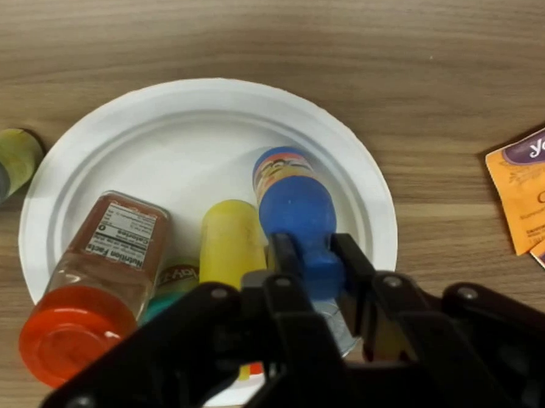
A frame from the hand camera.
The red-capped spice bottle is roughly 41 mm across.
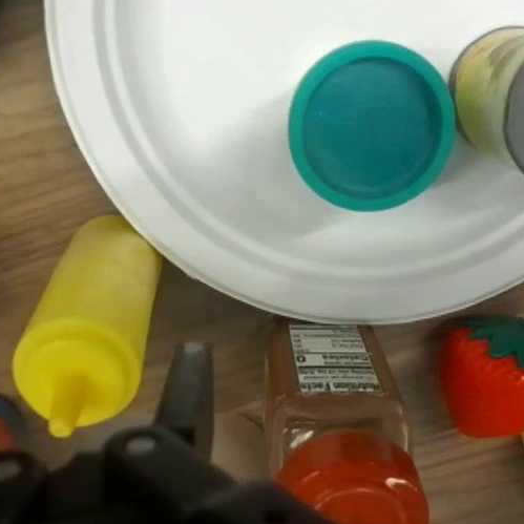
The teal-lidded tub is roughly 50 mm across.
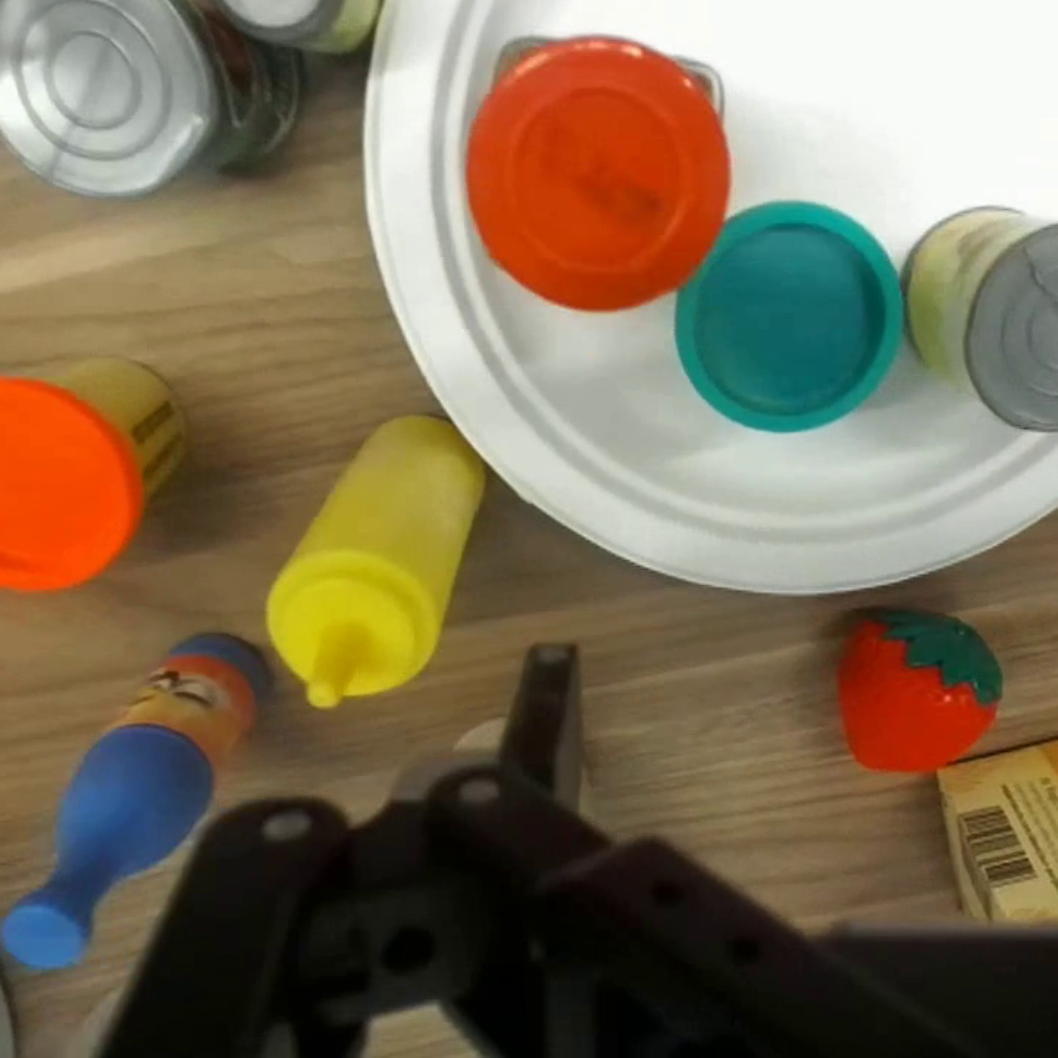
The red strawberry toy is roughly 45 mm across.
